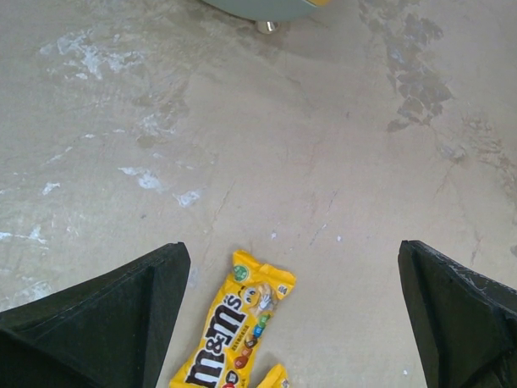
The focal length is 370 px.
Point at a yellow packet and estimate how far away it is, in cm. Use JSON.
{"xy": [217, 367], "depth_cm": 30.4}
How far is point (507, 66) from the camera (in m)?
0.518
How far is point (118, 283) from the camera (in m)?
0.096
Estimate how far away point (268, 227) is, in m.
0.355
